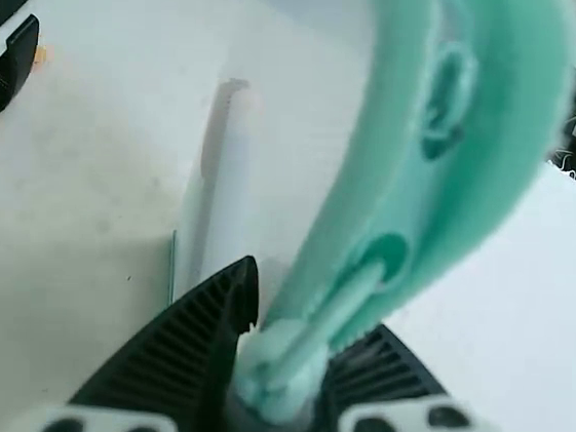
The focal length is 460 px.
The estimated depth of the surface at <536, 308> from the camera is 31 cm.
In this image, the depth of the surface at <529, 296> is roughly 32 cm.
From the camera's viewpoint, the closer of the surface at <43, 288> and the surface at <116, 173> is the surface at <43, 288>.
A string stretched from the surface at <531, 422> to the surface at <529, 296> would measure 9 cm.
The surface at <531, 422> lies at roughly 27 cm from the camera.
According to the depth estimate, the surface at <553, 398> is 28 cm from the camera.
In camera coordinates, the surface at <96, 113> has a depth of 28 cm.
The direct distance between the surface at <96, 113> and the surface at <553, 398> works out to 33 cm.
